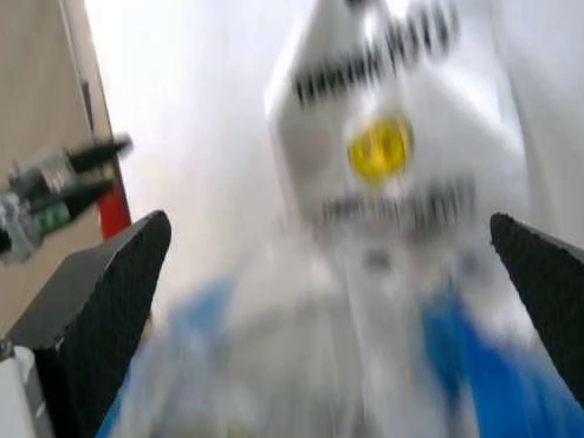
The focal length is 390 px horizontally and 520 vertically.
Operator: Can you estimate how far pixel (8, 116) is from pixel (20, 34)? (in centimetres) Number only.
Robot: 32.7
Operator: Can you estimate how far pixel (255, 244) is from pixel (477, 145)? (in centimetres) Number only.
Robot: 41.9
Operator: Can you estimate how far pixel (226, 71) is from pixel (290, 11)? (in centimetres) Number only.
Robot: 16.4
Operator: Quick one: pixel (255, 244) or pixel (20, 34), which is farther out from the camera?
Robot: pixel (20, 34)
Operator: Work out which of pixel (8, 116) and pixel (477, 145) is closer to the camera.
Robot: pixel (477, 145)
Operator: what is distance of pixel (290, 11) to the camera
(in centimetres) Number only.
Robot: 55.6
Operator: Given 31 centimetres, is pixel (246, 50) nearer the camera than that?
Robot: no
